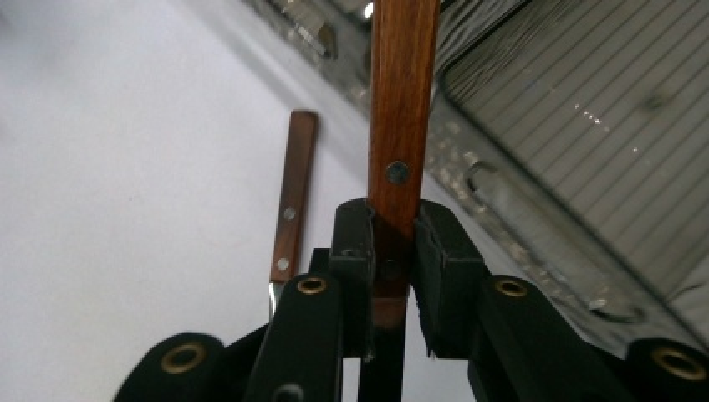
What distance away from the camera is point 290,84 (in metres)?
0.221

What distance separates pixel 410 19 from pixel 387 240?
0.167 ft

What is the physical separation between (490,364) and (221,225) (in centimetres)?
17.0

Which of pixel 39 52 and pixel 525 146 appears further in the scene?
pixel 39 52

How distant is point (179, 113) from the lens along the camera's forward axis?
220 mm

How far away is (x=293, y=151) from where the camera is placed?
20.3 centimetres

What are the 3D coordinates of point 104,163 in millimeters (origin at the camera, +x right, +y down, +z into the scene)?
(-148, -22, 214)

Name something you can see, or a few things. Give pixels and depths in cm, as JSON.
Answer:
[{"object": "knife", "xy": [400, 126], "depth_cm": 8.5}]

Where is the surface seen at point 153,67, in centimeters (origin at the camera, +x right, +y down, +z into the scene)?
(-12.7, -8.4, 22.8)

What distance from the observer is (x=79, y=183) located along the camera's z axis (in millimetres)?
212

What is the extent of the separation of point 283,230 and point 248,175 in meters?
0.041

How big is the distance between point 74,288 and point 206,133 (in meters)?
0.112

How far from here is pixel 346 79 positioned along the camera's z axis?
19.2 cm

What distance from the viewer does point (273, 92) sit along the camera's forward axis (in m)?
0.220

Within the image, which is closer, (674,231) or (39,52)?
(674,231)

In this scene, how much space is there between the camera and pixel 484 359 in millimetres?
69

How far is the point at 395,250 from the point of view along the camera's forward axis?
9.3cm

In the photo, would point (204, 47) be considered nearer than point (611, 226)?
No
